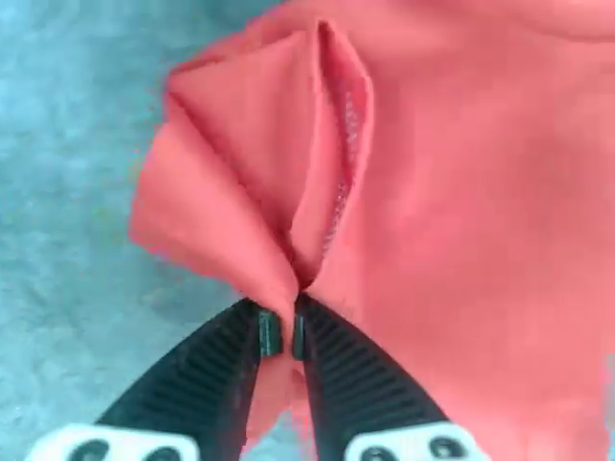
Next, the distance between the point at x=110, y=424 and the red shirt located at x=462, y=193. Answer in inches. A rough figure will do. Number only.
5

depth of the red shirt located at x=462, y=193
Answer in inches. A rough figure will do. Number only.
6

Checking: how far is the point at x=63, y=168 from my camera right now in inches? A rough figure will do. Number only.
6

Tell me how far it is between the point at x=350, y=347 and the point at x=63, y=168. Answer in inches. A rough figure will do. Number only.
5

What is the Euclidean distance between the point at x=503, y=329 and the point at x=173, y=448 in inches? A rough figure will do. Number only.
5

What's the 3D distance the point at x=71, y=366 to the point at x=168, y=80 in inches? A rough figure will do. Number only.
5

